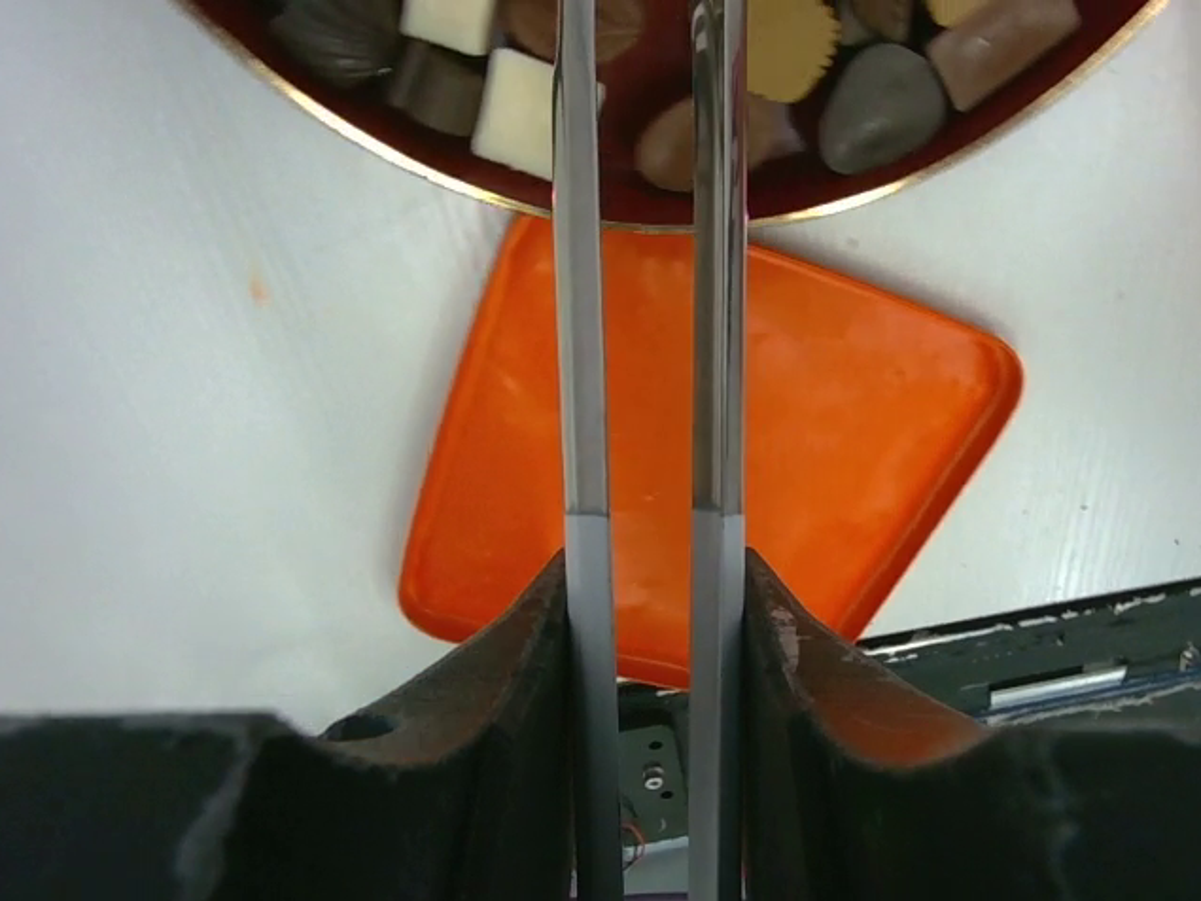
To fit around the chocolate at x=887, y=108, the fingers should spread three centimetres.
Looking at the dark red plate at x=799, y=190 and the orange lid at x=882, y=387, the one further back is the orange lid.
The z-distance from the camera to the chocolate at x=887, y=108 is twenty-two centimetres.
